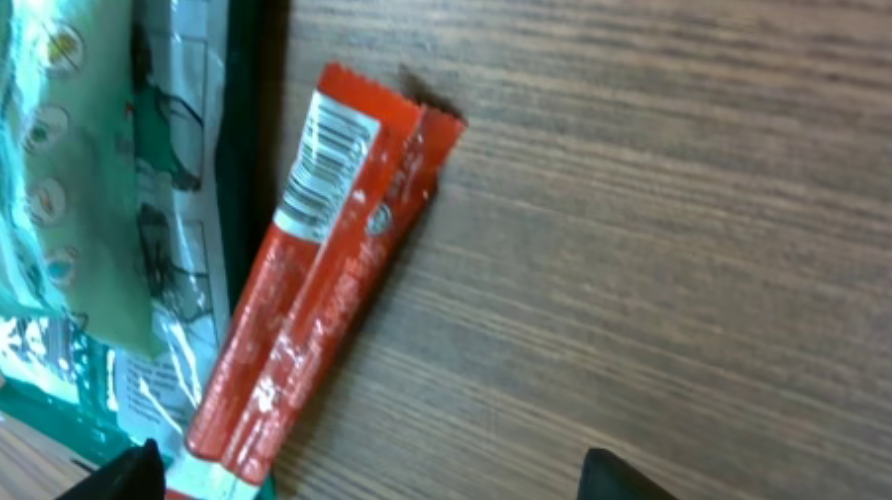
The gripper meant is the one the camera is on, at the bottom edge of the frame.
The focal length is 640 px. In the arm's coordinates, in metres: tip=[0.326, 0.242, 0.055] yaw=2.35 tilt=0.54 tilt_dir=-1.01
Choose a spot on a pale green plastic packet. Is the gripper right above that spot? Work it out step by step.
Pale green plastic packet: at (12, 0)
Spot straight below the gripper: (513, 317)
Offset right in the image ≈ -0.108 m
Offset up in the image ≈ 0.070 m
Image right, in the arm's axes = (cos(yaw), sin(yaw)) = (cos(2.35), sin(2.35)) = (-0.703, 0.711)
Image up, in the arm's axes = (-sin(yaw), cos(yaw)) = (-0.711, -0.703)
Move = offset right × image right + offset up × image up = -0.108 × (-0.703, 0.711) + 0.070 × (-0.711, -0.703) = (0.026, -0.126) m
Goal = tip + move = (0.326, 0.242) + (0.026, -0.126) = (0.352, 0.116) m
Distance to move = √(0.026² + (-0.126)²) = 0.129 m
Lined up (within 0.02 m)? 0.129 ≥ 0.02, so no
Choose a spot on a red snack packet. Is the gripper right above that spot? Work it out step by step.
Red snack packet: at (378, 218)
Spot straight below the gripper: (513, 317)
Offset right in the image ≈ -0.030 m
Offset up in the image ≈ 0.022 m
Image right, in the arm's axes = (cos(yaw), sin(yaw)) = (cos(2.35), sin(2.35)) = (-0.703, 0.711)
Image up, in the arm's axes = (-sin(yaw), cos(yaw)) = (-0.711, -0.703)
Move = offset right × image right + offset up × image up = -0.030 × (-0.703, 0.711) + 0.022 × (-0.711, -0.703) = (0.005, -0.037) m
Goal = tip + move = (0.326, 0.242) + (0.005, -0.037) = (0.331, 0.205) m
Distance to move = √(0.005² + (-0.037)²) = 0.037 m
Lined up (within 0.02 m)? 0.037 ≥ 0.02, so no
